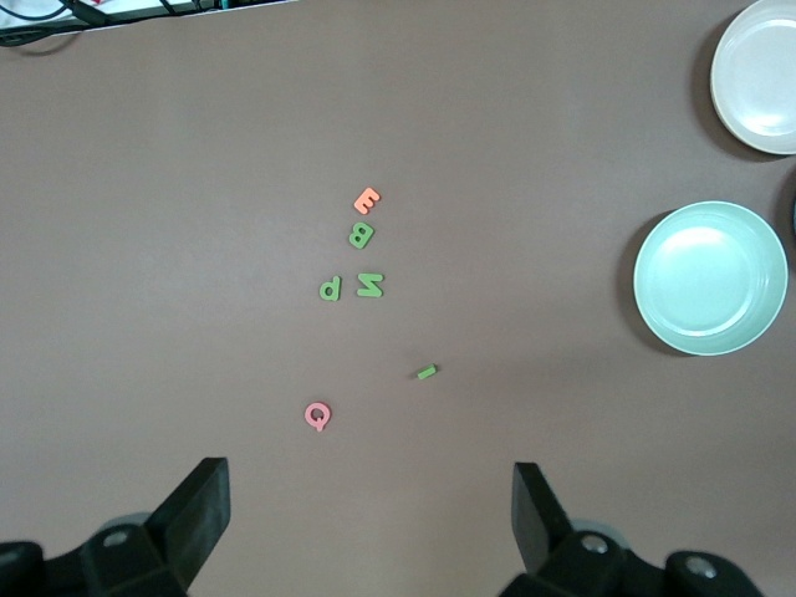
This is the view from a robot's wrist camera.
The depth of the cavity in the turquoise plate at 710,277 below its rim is 19 millimeters.
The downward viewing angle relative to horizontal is 88 degrees.
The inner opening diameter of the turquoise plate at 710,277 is 184 millimeters.
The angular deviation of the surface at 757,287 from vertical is 62 degrees.
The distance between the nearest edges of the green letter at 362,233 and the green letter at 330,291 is 46 millimeters.
